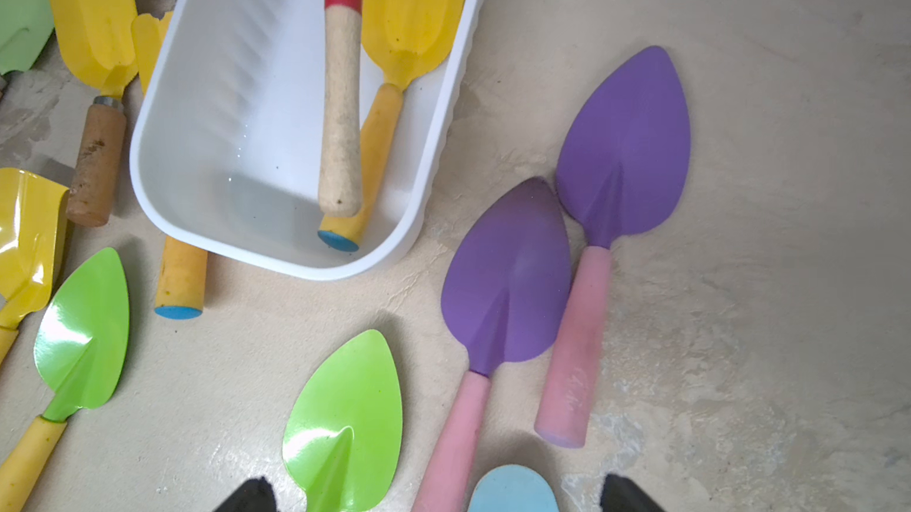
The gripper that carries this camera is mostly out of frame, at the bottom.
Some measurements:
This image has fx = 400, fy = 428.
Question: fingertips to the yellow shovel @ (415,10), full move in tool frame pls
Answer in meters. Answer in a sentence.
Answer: In the end effector's own frame, reaching the yellow shovel @ (415,10) takes a move of 0.015 meters left, 0.119 meters up and 0.250 meters forward.

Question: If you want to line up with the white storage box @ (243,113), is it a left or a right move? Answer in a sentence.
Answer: With the gripper as reference, the white storage box @ (243,113) sits to the left.

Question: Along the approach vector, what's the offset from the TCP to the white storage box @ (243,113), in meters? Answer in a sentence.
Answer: The axial distance from the jaws to the white storage box @ (243,113) is 0.237 meters.

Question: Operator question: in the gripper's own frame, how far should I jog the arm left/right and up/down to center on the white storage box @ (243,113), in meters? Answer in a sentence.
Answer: The in-plane displacement from the gripper axis to the white storage box @ (243,113) amounts to 0.137 meters left and 0.060 meters up.

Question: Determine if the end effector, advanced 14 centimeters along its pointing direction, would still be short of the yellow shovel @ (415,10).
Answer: yes

